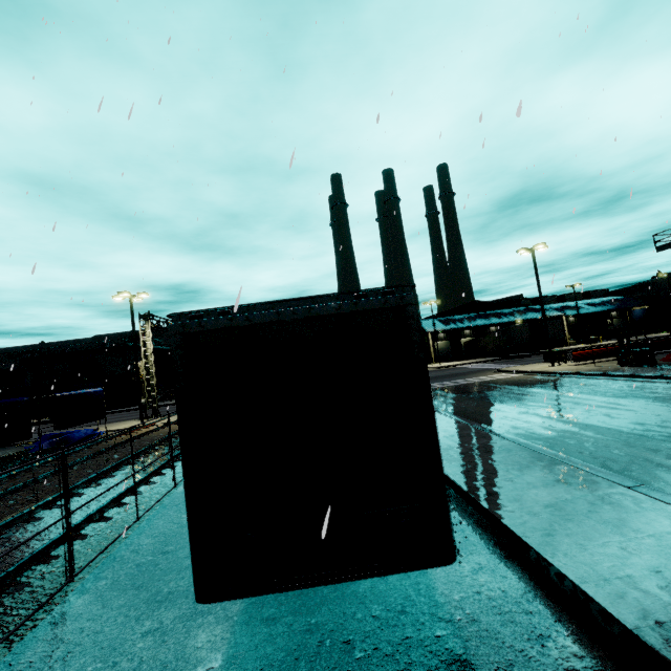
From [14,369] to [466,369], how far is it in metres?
62.0

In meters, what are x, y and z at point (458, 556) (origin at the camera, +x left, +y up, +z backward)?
(-1.97, -3.53, -5.36)

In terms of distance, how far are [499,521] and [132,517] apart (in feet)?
25.3

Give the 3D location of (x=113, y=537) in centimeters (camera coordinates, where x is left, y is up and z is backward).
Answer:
(450, -410, -681)

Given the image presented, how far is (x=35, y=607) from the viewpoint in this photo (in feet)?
16.0

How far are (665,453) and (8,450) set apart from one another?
106 ft

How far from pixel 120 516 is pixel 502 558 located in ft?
26.3

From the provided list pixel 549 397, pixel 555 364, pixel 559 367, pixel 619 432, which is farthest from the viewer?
pixel 555 364

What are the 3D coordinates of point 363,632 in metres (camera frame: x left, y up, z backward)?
(-0.34, -3.65, -4.12)

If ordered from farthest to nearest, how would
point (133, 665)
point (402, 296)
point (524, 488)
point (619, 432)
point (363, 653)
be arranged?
point (619, 432), point (524, 488), point (133, 665), point (363, 653), point (402, 296)

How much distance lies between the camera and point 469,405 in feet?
55.6

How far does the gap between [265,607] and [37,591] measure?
3.63m

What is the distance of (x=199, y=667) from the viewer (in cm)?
394

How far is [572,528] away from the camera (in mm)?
4895

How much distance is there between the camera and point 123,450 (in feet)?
51.7

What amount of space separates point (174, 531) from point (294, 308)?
697 cm

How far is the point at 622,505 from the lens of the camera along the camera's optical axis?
533 cm

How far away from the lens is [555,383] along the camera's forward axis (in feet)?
66.7

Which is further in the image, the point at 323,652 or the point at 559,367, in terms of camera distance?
the point at 559,367

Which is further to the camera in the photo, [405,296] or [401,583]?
[401,583]

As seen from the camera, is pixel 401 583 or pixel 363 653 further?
pixel 401 583

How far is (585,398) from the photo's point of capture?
14797mm

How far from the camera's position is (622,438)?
9.16 meters
